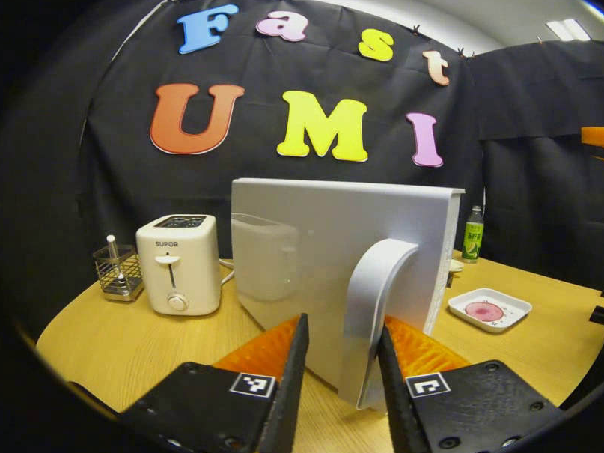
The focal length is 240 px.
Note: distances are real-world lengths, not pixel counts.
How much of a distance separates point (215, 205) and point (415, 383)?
705 millimetres

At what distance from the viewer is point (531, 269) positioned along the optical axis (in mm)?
704

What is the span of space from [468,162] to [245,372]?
4.079 ft

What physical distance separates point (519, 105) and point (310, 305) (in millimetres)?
1325

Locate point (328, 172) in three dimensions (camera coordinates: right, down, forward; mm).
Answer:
(85, -207, 787)

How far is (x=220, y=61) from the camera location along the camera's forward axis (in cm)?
61.5

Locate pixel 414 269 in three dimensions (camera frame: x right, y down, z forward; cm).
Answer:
(6.0, 2.8, 11.8)

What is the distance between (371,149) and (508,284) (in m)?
0.690

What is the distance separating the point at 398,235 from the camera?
0.406ft

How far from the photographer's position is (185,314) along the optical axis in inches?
12.41

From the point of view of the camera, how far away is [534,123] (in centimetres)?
59.2

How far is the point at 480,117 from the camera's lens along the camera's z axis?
0.864 metres

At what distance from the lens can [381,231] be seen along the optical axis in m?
0.131

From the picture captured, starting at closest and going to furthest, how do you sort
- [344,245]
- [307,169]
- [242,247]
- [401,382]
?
1. [401,382]
2. [344,245]
3. [242,247]
4. [307,169]

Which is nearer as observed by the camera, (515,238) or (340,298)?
(340,298)

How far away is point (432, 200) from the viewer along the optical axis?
10.7 centimetres

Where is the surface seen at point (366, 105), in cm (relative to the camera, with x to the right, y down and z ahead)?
(22.9, -52.8, 78.8)

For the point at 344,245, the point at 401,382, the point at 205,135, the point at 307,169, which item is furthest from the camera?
the point at 307,169

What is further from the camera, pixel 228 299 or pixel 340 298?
pixel 228 299

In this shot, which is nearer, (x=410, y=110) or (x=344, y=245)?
(x=344, y=245)

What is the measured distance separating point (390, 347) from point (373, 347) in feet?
0.062

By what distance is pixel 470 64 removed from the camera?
2.744 feet

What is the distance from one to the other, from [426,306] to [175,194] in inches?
27.93
